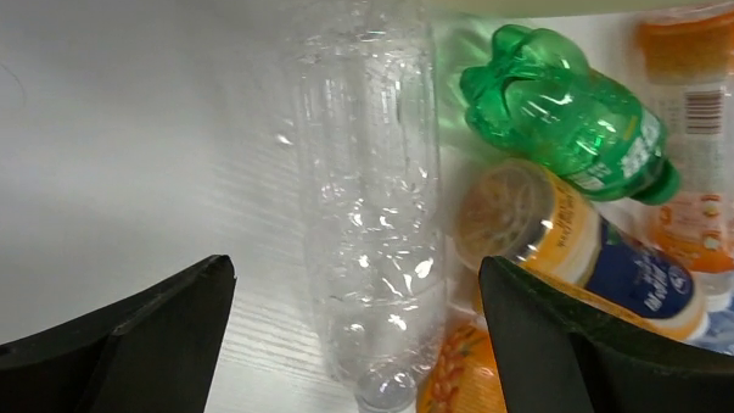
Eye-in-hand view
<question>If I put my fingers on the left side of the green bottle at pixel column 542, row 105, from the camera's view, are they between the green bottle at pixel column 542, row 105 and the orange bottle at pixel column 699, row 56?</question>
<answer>No.</answer>
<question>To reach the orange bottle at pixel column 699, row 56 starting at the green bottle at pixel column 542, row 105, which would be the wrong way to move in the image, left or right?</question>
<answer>Left.</answer>
